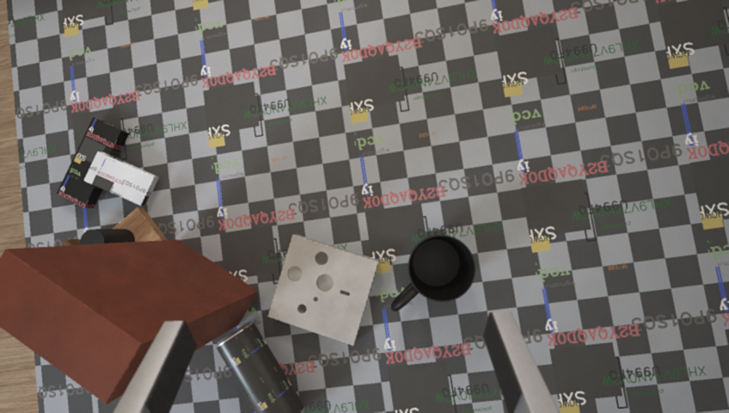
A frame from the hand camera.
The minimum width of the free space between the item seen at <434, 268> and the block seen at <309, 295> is 3.2 centimetres.
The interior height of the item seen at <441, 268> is 6.4 centimetres.
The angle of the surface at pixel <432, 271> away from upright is 90°.
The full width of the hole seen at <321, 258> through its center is 1.7 centimetres.
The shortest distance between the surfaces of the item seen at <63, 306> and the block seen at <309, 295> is 2.8 centimetres.
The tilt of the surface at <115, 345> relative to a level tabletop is 0°.
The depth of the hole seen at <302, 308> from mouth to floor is 1.4 centimetres.
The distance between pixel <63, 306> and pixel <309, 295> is 25.2 centimetres.
